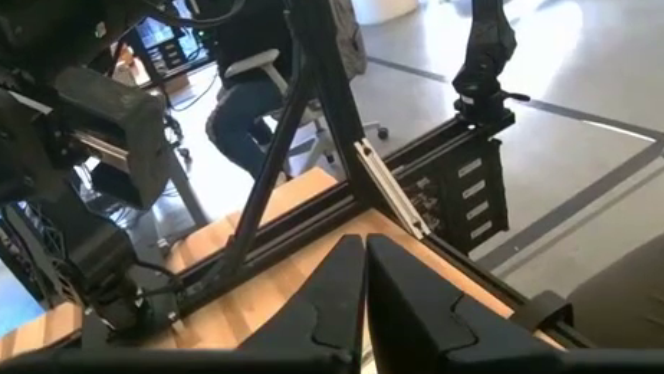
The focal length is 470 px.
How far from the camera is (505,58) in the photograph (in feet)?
2.23

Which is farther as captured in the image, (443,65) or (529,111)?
(443,65)

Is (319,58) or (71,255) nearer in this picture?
(71,255)

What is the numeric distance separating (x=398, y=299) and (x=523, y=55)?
324.4 centimetres

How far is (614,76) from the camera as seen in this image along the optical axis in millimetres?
2413

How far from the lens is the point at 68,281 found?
0.52 m

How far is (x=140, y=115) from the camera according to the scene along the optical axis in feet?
0.57

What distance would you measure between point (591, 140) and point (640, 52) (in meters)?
0.92

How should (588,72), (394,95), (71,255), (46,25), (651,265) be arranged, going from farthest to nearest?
1. (394,95)
2. (588,72)
3. (651,265)
4. (71,255)
5. (46,25)

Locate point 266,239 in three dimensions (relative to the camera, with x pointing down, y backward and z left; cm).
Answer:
(7.5, -66.9, 9.4)

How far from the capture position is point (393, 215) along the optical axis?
2.116ft

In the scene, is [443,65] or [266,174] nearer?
[266,174]

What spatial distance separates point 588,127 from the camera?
2131mm

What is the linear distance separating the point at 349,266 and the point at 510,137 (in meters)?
2.35

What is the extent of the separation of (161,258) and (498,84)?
0.56 meters

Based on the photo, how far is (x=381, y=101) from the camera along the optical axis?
3.00 meters

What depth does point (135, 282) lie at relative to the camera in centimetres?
58.4

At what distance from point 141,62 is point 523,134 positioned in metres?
1.76

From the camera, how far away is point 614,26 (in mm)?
2909

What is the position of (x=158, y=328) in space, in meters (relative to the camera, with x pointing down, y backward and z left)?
(0.180, -0.592, 0.220)

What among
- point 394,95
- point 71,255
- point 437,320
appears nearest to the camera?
point 437,320

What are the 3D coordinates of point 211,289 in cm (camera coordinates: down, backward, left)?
(13.6, -61.7, 15.9)

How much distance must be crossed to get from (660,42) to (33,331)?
10.226ft
